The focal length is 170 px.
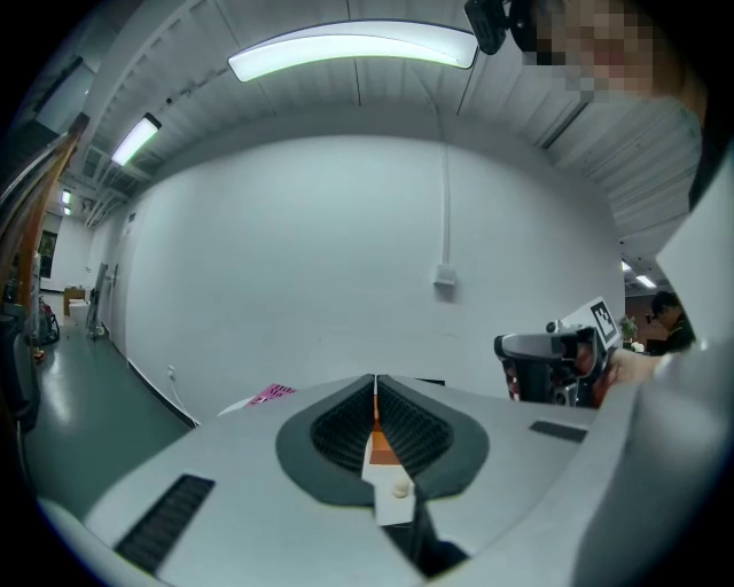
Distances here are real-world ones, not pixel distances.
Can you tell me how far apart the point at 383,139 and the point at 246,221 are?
967mm

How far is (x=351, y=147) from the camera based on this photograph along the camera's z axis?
859 millimetres

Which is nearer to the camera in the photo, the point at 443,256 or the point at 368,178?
the point at 443,256

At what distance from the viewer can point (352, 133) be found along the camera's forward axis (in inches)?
34.32

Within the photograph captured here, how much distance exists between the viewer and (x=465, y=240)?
0.76 m

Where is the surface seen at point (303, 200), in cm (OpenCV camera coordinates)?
(-35.4, -50.0, 84.3)

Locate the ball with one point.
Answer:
[399,487]

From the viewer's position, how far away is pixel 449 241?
2.516 ft

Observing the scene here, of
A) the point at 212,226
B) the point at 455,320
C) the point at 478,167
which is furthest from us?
the point at 212,226

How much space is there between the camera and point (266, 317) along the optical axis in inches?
31.35

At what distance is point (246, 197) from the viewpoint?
0.88m

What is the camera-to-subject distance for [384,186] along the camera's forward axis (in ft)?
2.68

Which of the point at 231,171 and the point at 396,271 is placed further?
the point at 231,171

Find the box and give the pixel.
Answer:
(377, 441)

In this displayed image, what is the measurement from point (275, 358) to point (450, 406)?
90.9 cm

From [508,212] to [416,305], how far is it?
0.76m

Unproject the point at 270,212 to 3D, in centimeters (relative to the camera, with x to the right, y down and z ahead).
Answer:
(-55.7, -45.0, 85.3)

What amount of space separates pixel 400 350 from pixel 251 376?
0.80 meters

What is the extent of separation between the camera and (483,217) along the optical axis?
76.6cm
